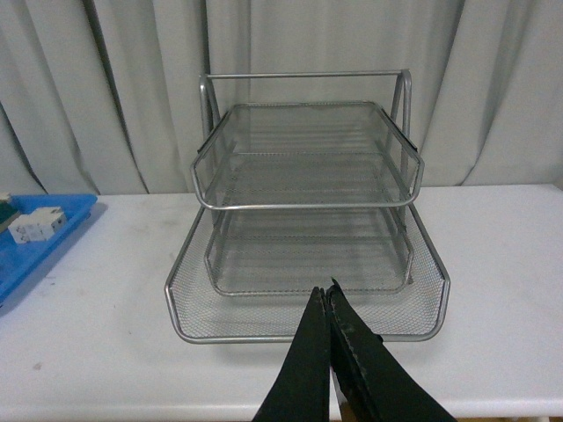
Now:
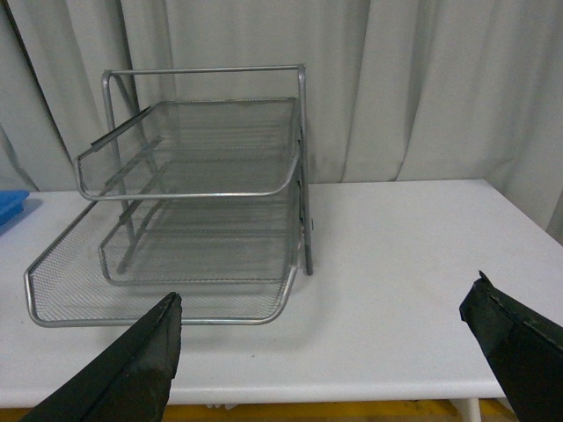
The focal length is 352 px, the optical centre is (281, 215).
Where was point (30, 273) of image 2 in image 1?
moved
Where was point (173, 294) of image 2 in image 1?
on the gripper
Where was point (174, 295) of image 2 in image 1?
on the gripper
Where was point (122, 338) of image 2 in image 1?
on the gripper
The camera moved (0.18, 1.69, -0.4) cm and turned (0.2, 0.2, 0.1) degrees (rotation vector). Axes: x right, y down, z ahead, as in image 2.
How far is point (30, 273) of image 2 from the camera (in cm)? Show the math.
In image 1: it moved, so can't triangulate
Estimated depth ≈ 32.2 cm
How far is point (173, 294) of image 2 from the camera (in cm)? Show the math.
In image 1: it moves with the camera, so can't triangulate
Estimated depth ≈ 9.7 cm
